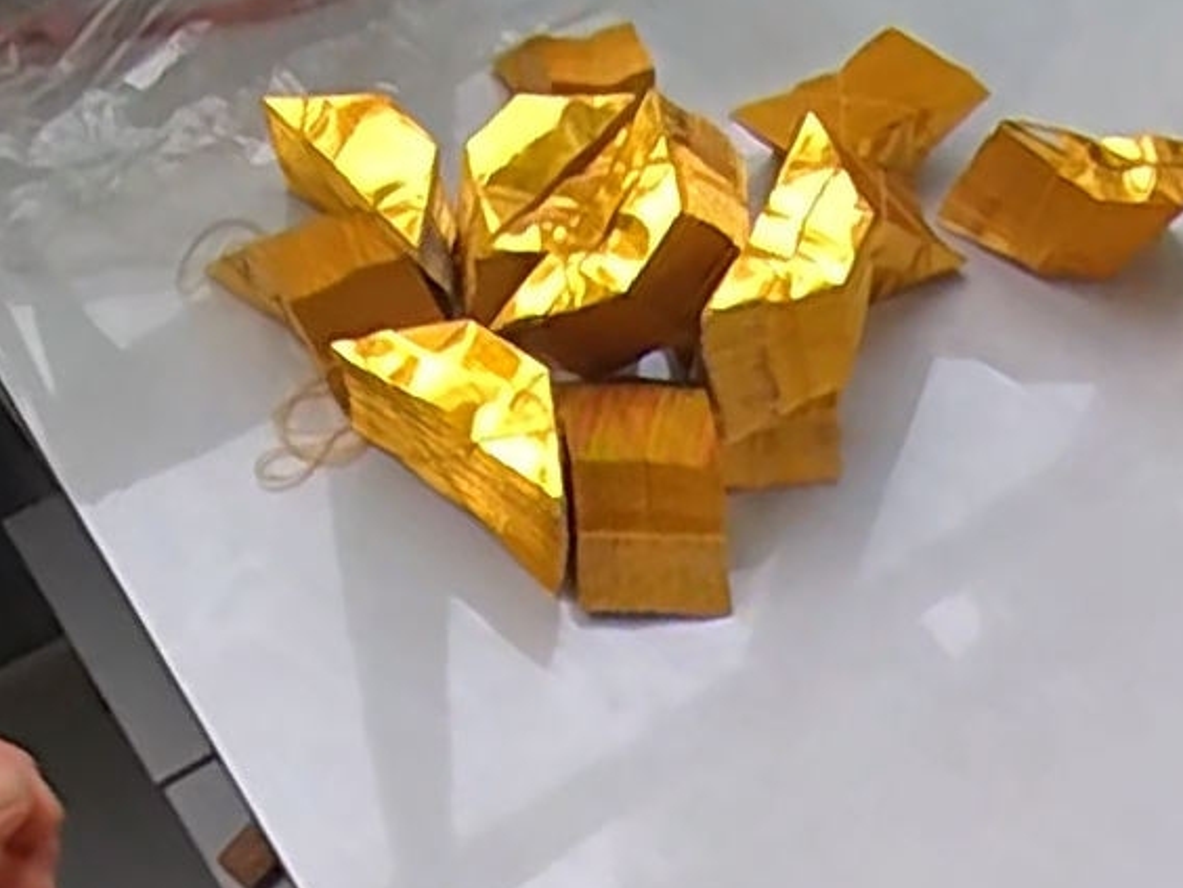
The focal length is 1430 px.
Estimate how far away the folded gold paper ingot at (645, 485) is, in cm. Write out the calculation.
Opposite edges: (636, 381), (658, 618)
Physical span ~ 7.0 cm
Apparent span = sqrt((658 - 636)**2 + (618 - 381)**2) = 238 px
Depth = focal length * physical span / apparent span = 1430 * 7.0 / 238 = 42.1 cm
